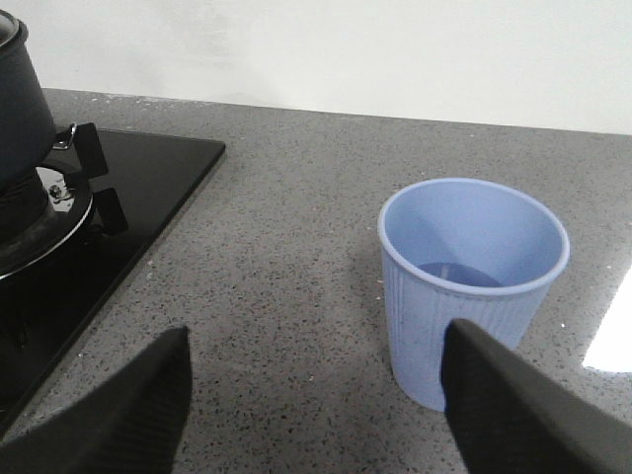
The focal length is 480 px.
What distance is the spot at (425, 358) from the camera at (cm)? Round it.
About 23cm from the camera.
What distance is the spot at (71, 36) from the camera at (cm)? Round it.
About 58cm from the camera.
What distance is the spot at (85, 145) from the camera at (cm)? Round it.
About 41cm from the camera.
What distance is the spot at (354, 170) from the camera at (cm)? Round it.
About 46cm from the camera.
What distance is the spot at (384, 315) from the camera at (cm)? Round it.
About 32cm from the camera.
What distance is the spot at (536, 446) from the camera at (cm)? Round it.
About 7cm from the camera.
